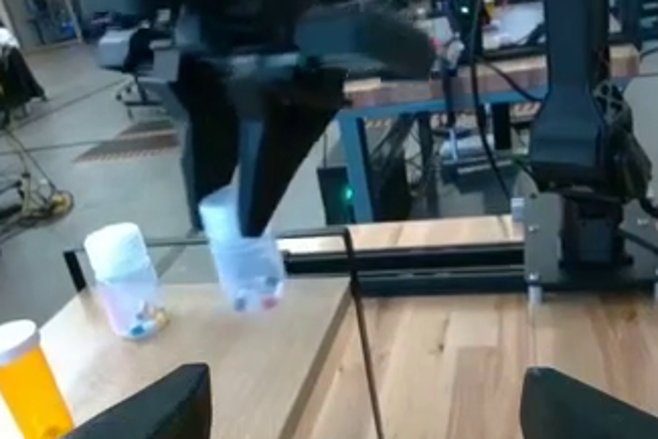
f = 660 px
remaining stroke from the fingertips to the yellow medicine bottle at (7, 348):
15cm
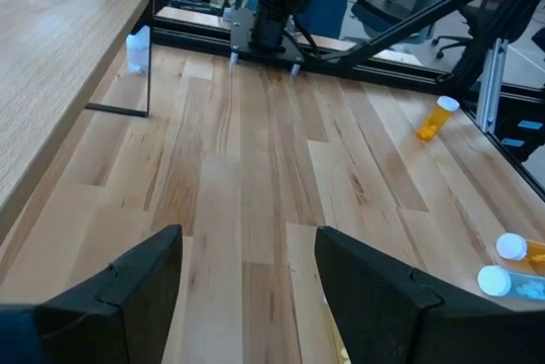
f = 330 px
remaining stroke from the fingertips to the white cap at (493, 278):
15cm
